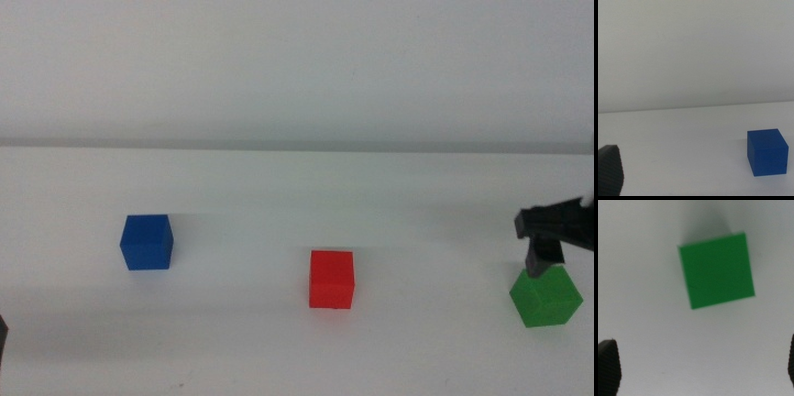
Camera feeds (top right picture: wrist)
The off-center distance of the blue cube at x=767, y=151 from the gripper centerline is 8.1 cm right.
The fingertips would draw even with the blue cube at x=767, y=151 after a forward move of 20.0 cm.
